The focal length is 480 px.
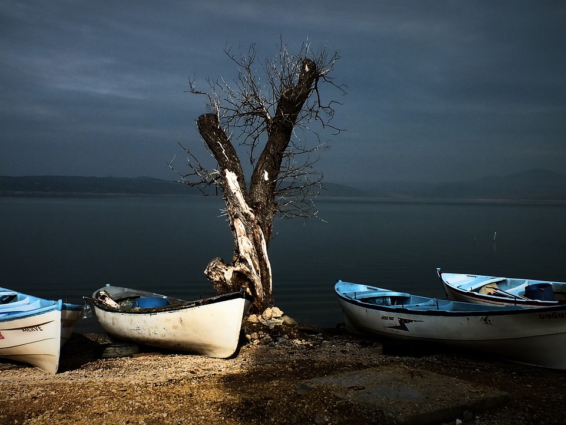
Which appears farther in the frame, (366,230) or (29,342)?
(366,230)

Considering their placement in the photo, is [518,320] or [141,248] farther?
[141,248]

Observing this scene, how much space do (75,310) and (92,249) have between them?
2261cm

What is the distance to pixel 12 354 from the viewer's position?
8.14 meters

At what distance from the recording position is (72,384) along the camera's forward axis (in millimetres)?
7150

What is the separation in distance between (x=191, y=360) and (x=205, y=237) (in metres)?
31.2

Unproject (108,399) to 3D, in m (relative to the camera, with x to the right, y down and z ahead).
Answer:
(-2.43, 2.59, 6.44)

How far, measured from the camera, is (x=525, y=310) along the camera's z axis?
8.29 m

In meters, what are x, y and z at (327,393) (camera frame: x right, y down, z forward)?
(0.58, 2.40, 6.38)

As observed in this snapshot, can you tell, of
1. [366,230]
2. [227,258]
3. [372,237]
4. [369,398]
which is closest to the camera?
[369,398]

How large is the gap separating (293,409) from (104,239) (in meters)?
32.9

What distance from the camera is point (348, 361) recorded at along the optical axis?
875 cm

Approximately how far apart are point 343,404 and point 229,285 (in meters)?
5.07

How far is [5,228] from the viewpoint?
42282 millimetres

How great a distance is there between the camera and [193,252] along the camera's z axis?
2942 centimetres

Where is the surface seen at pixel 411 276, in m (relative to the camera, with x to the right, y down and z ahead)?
(6.00, 3.02, 22.94)

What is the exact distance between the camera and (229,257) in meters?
27.4

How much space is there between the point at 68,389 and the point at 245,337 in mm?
4117

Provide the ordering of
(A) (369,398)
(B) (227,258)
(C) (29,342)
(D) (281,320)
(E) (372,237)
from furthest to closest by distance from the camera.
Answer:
(E) (372,237) > (B) (227,258) > (D) (281,320) > (C) (29,342) > (A) (369,398)

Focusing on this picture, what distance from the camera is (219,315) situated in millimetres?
8359

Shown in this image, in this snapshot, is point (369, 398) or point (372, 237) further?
point (372, 237)

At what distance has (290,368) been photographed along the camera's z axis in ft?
26.8

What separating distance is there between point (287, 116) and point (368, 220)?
62.2 metres
